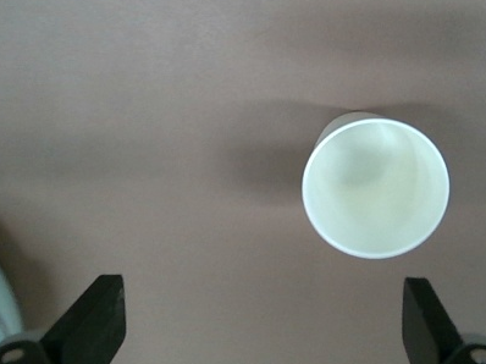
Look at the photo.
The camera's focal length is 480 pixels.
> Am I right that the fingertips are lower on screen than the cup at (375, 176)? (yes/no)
Yes.
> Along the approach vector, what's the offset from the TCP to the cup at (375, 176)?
6.3 inches.
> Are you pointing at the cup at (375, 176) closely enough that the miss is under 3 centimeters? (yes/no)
No.
